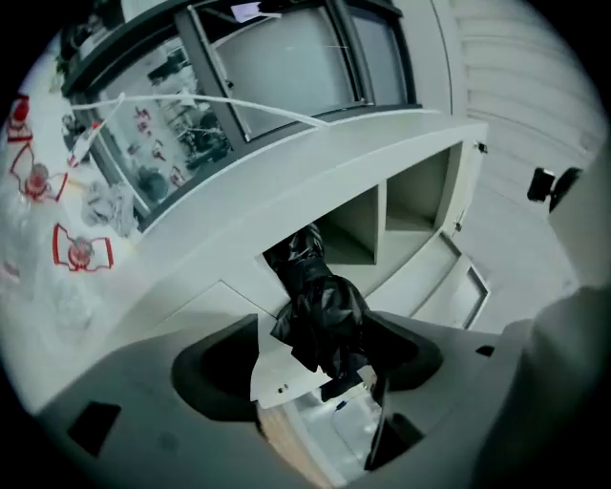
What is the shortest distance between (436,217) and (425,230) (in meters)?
0.052

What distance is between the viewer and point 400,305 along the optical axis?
0.273 metres

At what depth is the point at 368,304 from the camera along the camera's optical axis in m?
0.288

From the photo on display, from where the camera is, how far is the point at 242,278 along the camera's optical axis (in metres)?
0.113

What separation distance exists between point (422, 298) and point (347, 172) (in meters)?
0.343

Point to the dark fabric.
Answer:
(320, 316)

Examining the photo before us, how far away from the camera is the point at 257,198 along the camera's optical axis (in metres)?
0.095

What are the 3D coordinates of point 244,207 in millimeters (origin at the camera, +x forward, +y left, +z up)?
(91, 42, 25)

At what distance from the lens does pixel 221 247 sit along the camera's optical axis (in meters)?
0.087

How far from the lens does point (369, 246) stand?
320 mm

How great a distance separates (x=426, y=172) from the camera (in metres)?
0.281

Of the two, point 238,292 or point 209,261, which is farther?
point 238,292

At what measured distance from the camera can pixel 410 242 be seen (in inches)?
13.77

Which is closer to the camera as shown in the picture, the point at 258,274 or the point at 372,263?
the point at 258,274

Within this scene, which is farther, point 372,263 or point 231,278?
point 372,263

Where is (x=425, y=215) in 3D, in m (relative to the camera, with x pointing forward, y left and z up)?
(0.356, -0.355, 0.086)

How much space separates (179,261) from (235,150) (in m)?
0.703

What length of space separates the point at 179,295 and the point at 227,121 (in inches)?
29.52
